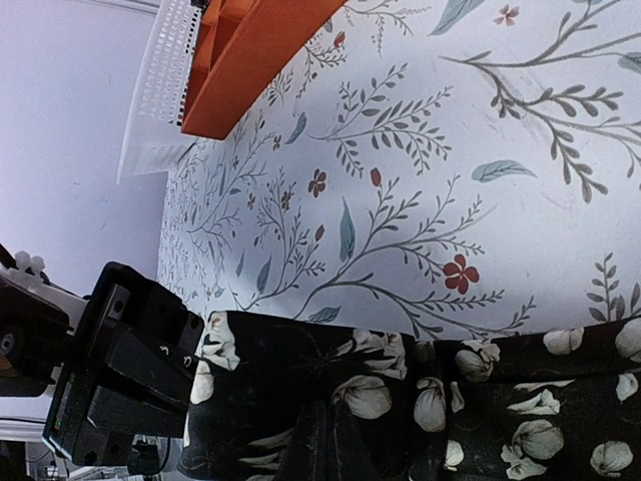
Where along the depth axis is the surface at 533,169, counting from the camera? A rough figure will do.
9 centimeters

Where along the depth axis is the surface at 352,220, counting from the camera? A rough figure will do.
17 centimeters

Where along the depth axis is the surface at 259,149, counting from the camera? A rough figure will do.
27 centimeters

Where along the depth axis is the surface at 79,175, counting from the camera? A rough figure will do.
59 centimeters

Where along the depth axis is the surface at 331,198, counting from the camera? A rough figure will do.
18 centimeters

Where along the depth axis is the surface at 482,99, counting from the camera? A rough figure will do.
11 centimeters

